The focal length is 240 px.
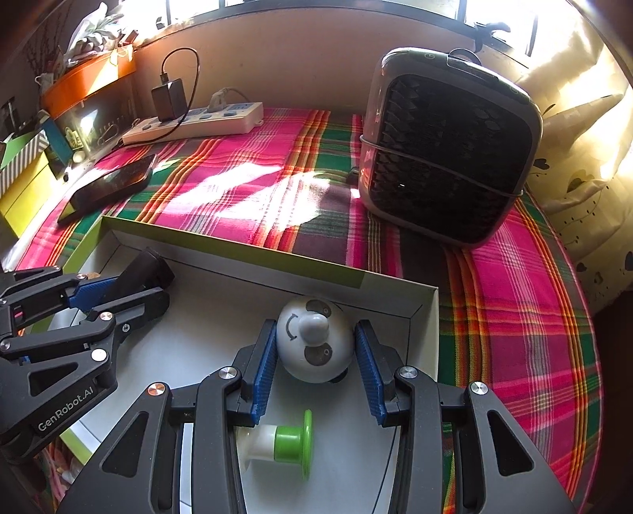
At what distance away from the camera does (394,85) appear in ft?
0.335

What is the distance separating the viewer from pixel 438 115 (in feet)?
0.337

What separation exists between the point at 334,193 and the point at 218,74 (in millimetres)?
382

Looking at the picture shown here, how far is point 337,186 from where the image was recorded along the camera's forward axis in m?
0.206

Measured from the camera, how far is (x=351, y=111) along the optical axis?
34.5 centimetres

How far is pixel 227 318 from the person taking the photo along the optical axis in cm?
12.9

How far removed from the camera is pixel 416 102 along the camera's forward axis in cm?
10.3

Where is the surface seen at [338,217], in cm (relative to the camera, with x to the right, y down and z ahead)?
(1.8, -3.6, 18.2)

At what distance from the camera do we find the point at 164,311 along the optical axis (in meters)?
0.127

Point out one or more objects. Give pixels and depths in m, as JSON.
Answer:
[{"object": "white toy", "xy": [313, 344], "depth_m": 0.100}, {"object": "box", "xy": [277, 259], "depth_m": 0.118}, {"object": "plaid cloth", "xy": [514, 297], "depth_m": 0.143}]

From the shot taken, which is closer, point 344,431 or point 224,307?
point 344,431

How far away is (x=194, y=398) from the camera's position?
0.216 feet

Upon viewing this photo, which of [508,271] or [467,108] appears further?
[508,271]

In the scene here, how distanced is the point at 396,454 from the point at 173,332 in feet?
0.448

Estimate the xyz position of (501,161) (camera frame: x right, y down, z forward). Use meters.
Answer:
(0.107, -0.059, 0.100)

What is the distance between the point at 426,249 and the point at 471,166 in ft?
0.234

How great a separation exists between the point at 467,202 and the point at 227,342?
0.165m

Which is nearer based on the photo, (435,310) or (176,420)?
(176,420)
